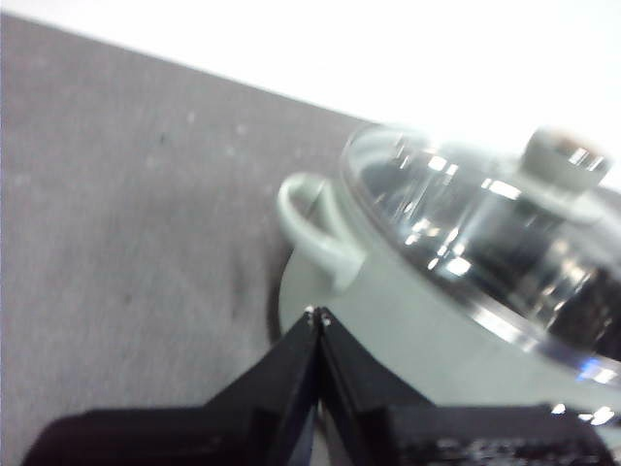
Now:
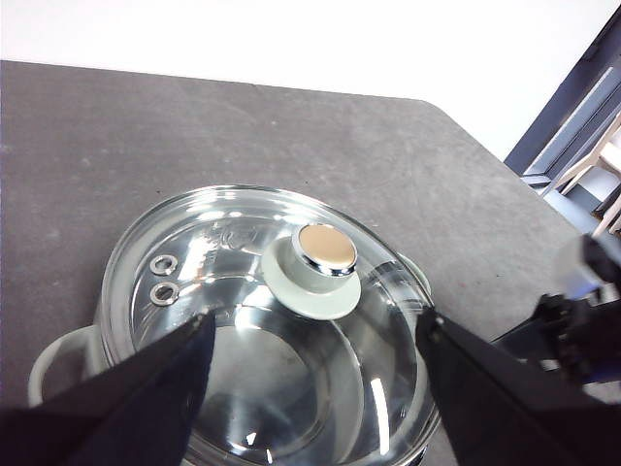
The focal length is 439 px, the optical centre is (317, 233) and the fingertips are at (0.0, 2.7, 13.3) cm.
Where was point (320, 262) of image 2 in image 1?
[570, 152]
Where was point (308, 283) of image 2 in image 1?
[550, 176]
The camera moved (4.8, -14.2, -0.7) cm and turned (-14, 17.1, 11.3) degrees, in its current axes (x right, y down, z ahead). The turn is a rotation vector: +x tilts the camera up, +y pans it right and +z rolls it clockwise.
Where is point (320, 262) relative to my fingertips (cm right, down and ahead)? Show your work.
Match in image 1: (570, 152)
Lens distortion: small
Without the rotation = (570, 152) rotated by (14, -17.1, -11.3) degrees = (402, 14)
Shift in y = 14 − 262 = -248 px
Pixels from centre = 14 − 233 = -219 px
Depth = (focal length × move down − pixels from centre × move ahead) / shift = (439 × (-14.2) − (-219) × (-0.7)) / (-248) = (-6233.8 − 153.3) / (-248) = -6387.1 / (-248) = 25.8 cm
Right of the camera = (x − centre x) × depth / focal length = (320 − 317) × 25.8 / 439 = 0.2 cm
Down from the camera = (y − centre y) × depth / focal length = (262 − 233) × 25.8 / 439 = 1.7 cm
From the fingertips = (right, down, depth) − fingertips = (0.2, 1.7, 25.8) − (0.0, 2.7, 13.3) = (0.2, -1.0, 12.5) cm
Between the fingers? no
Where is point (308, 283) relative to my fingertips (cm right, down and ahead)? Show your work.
Match in image 1: (550, 176)
Lens distortion: small
Without the rotation = (550, 176) rotated by (14, -17.1, -11.3) degrees = (387, 41)
Shift in y = 41 − 283 = -242 px
Pixels from centre = 41 − 233 = -192 px
Depth = (focal length × move down − pixels from centre × move ahead) / shift = (439 × (-14.2) − (-192) × (-0.7)) / (-242) = (-6233.8 − 134.4) / (-242) = -6368.2 / (-242) = 26.3 cm
Right of the camera = (x − centre x) × depth / focal length = (308 − 317) × 26.3 / 439 = -0.5 cm
Down from the camera = (y − centre y) × depth / focal length = (283 − 233) × 26.3 / 439 = 3.0 cm
From the fingertips = (right, down, depth) − fingertips = (-0.5, 3.0, 26.3) − (0.0, 2.7, 13.3) = (-0.5, 0.3, 13.0) cm
Between the fingers? no
